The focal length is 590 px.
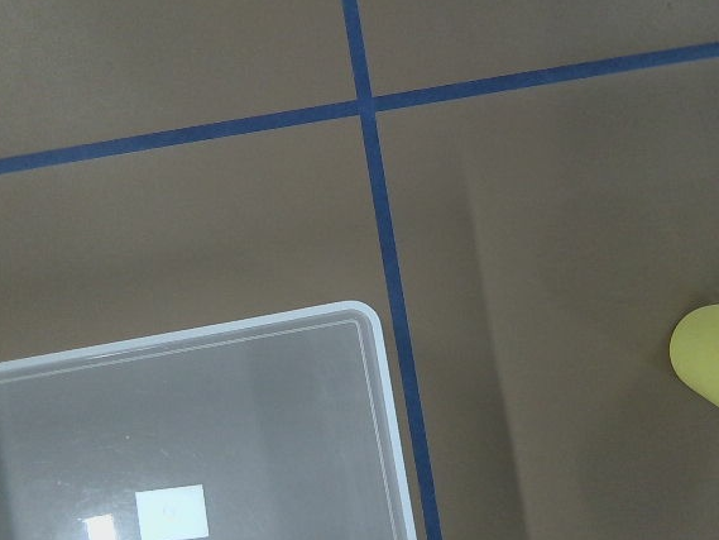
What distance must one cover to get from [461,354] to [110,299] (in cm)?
23.2

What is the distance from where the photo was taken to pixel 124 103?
1.275 ft

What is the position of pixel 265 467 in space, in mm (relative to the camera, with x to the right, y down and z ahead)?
(-61, 129, 383)

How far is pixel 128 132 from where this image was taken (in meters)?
0.388

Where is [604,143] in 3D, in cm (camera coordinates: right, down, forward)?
(15.9, -8.2, 37.9)

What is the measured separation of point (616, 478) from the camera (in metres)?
0.377

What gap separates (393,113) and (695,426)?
0.933 feet

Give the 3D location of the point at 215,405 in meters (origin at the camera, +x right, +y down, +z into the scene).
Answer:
(-0.094, 0.088, 0.385)

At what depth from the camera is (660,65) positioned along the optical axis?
377mm

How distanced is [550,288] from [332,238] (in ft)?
0.477

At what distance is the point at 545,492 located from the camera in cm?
37.8

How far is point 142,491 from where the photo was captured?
38.5 cm

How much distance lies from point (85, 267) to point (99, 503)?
15.4cm

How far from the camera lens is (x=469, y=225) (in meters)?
0.381

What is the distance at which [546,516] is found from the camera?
37.8cm

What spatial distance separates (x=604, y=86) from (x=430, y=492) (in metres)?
0.287

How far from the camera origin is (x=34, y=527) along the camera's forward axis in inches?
15.26

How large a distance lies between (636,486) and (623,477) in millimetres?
10
